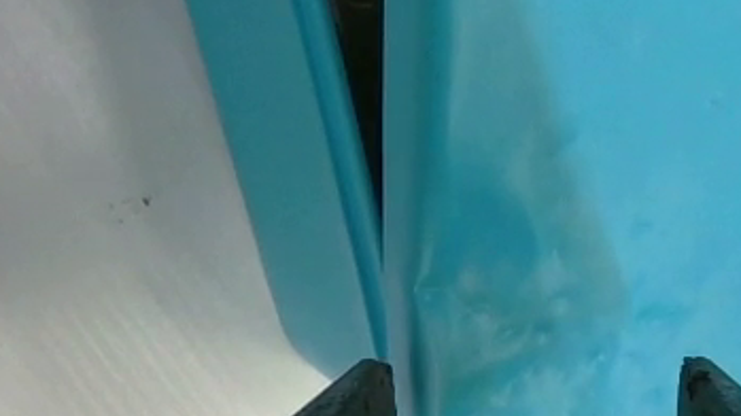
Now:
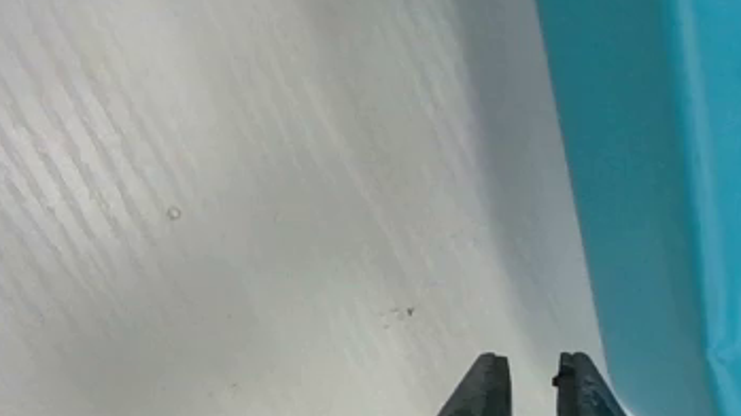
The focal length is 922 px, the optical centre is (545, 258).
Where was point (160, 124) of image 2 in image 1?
out of view
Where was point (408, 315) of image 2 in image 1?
[145, 204]
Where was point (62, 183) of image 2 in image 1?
out of view
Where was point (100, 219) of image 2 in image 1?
out of view
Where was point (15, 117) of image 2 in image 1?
out of view
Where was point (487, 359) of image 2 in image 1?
on the gripper
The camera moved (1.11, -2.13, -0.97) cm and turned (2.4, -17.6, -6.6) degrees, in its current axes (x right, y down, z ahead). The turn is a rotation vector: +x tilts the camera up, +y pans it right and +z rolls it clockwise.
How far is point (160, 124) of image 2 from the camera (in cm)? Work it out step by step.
In image 1: out of view, so can't triangulate
Depth ≈ 18.0 cm
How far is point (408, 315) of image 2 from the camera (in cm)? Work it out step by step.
In image 1: (145, 204)
Lens distortion: small
With the camera's turn undone = (145, 204) rotated by (-2.4, 17.6, 6.6) degrees = (456, 219)
Shift in y = 219 - 315 = -96 px
Pixels from centre = 219 - 258 = -39 px
Depth = (focal length · move down - pixels from centre · move ahead) / shift = (922 · (-2.13) - (-39) · (-0.97)) / (-96) = (-1963.86 - 37.83) / (-96) = -2001.69 / (-96) = 20.9 cm
